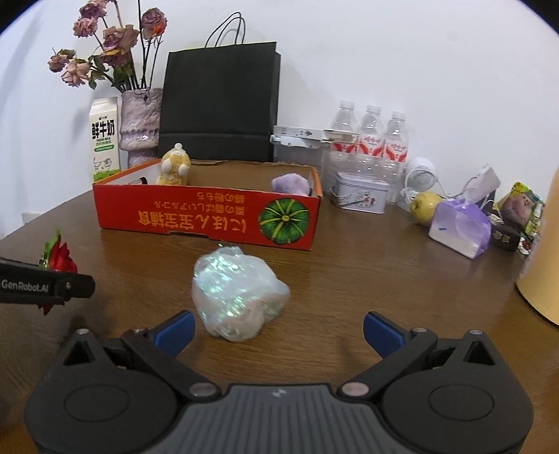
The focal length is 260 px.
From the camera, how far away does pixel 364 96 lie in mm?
506

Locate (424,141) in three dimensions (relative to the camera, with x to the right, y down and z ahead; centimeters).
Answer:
(36.0, -27.7, 53.1)

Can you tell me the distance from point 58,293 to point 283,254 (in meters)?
0.245

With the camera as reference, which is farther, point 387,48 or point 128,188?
point 387,48

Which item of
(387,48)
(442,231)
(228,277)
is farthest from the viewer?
(387,48)

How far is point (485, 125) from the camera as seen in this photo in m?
0.470

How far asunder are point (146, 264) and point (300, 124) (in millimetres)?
477

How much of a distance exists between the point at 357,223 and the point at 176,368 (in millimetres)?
410

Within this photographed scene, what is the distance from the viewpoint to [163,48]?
479mm

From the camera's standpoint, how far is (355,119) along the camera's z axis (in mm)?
514

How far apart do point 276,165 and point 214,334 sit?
0.393m

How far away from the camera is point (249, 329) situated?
0.173 meters

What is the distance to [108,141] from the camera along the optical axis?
0.470 m

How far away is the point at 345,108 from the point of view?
0.500 meters

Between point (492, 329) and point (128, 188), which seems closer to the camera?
point (492, 329)

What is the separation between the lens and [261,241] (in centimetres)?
32.1

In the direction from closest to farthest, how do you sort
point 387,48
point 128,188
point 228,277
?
point 228,277 → point 128,188 → point 387,48

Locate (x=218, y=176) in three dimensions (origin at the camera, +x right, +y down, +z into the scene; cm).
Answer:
(-12.6, -15.5, 51.0)

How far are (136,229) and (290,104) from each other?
444 mm

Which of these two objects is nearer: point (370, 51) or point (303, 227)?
point (303, 227)

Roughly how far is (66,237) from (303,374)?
0.387 meters

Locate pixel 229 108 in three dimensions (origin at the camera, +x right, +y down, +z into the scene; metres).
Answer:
(-0.100, -0.287, 0.455)

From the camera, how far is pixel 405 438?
3.7 cm
